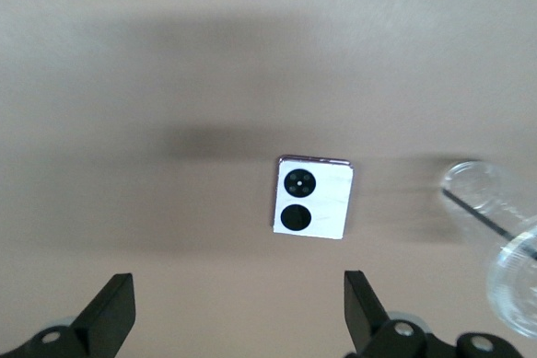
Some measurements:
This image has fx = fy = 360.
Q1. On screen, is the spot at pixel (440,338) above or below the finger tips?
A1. below

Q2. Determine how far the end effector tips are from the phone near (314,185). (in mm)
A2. 215

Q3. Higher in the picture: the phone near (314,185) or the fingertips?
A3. the phone near (314,185)

